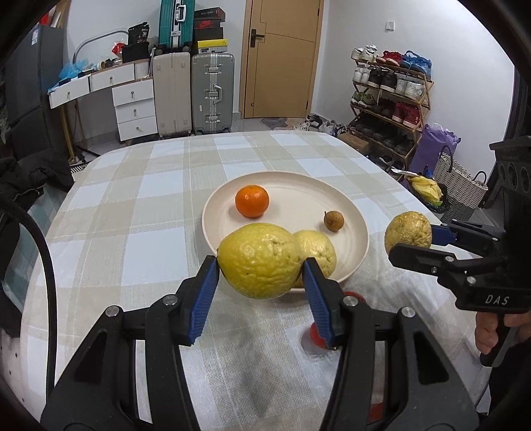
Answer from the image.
A cursor meant for the orange @ (251,201) was placed on the small brown fruit @ (334,220) by mistake. Which direction, as seen in this photo, corrects it: right or left?
a) left b) right
a
Were the wrist camera rolled upside down about its lens axis, would the small brown fruit @ (334,220) show up to the right or left of the orange @ (251,201)?
a) right b) left
b
